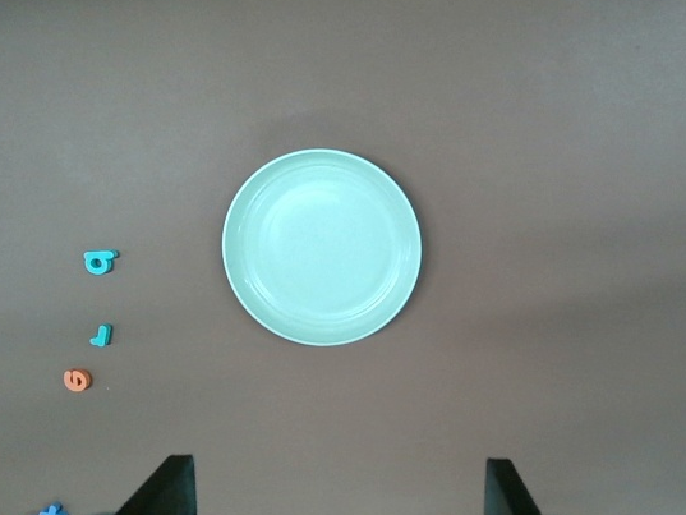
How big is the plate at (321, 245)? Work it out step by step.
Actual size ≈ 19.8 cm
Edge pixels: (222, 247), (420, 247)
Apparent size = 420 − 222 = 198 px
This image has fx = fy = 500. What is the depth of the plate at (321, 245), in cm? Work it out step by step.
Distance from the camera = focal length × actual size / apparent size = 500 × 19.8 / 198 = 50.0 cm
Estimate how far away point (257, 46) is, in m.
0.472
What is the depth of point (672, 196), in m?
0.496
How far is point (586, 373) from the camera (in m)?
0.543
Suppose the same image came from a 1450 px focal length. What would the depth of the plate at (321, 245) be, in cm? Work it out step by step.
Distance from the camera = focal length × actual size / apparent size = 1450 × 19.8 / 198 = 145.0 cm
